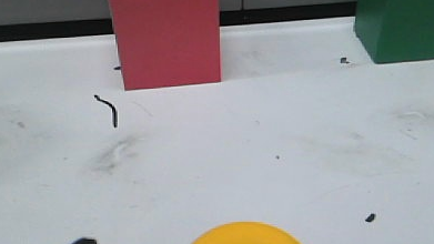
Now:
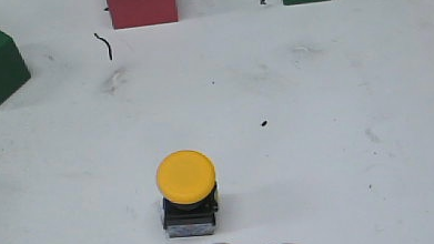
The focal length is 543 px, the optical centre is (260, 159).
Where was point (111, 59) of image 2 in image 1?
[115, 126]
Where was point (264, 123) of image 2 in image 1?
[371, 218]
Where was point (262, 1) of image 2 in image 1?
[342, 60]
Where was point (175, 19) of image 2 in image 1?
[218, 79]
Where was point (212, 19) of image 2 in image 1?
[271, 79]
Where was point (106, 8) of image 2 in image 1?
[116, 66]
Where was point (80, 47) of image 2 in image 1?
[70, 111]
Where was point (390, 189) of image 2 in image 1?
out of view
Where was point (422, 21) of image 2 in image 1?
out of view
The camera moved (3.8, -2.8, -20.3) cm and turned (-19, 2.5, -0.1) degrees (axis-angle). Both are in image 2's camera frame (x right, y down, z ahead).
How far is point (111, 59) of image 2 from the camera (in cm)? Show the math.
Same point in image 1: (115, 126)
Lens distortion: small
Without the rotation = (115, 126) rotated by (19, -2.5, 0.1) degrees = (76, -68)
Parallax in y = -68 - 59 = -127 px
Pixels from centre = -68 - 159 = -227 px
Depth = (focal length × move down - pixels from centre × move ahead) / parallax = (543 × (-2.8) - (-227) × (-20.3)) / (-127) = (-1520.4 - 4608.1) / (-127) = -6128.5 / (-127) = 48.3 cm
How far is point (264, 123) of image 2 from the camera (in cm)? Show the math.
Same point in image 1: (371, 218)
Lens distortion: small
Without the rotation = (371, 218) rotated by (19, -2.5, 0.1) degrees = (348, 36)
Parallax in y = 36 - 123 = -87 px
Pixels from centre = 36 - 159 = -123 px
Depth = (focal length × move down - pixels from centre × move ahead) / parallax = (543 × (-2.8) - (-123) × (-20.3)) / (-87) = (-1520.4 - 2496.9) / (-87) = -4017.3 / (-87) = 46.2 cm
